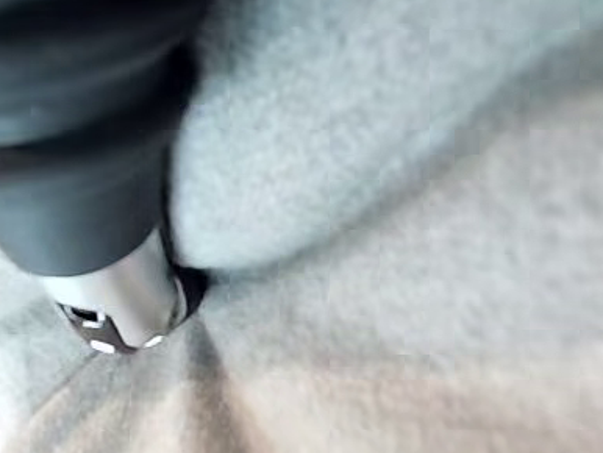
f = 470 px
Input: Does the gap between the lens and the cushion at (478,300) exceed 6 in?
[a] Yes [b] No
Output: b
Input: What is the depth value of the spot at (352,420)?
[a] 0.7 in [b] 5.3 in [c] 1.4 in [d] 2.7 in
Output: d
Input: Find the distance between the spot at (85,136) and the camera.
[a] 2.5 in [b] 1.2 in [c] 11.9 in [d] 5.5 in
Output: a
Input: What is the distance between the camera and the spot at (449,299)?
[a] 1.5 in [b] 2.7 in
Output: b
